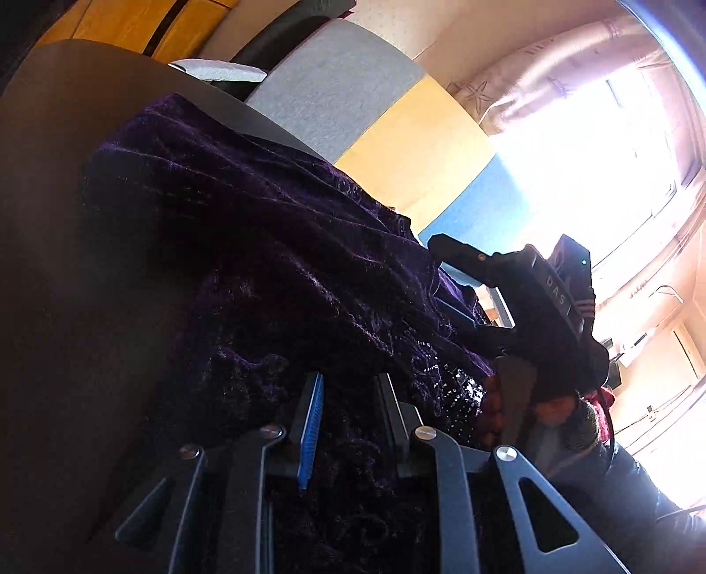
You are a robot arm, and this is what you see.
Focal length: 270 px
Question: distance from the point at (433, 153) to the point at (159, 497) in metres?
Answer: ~1.030 meters

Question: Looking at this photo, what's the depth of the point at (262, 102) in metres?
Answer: Approximately 0.696 meters.

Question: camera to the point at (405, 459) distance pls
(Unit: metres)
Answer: About 0.067 meters.

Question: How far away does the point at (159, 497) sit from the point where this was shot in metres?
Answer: Around 0.041 meters.

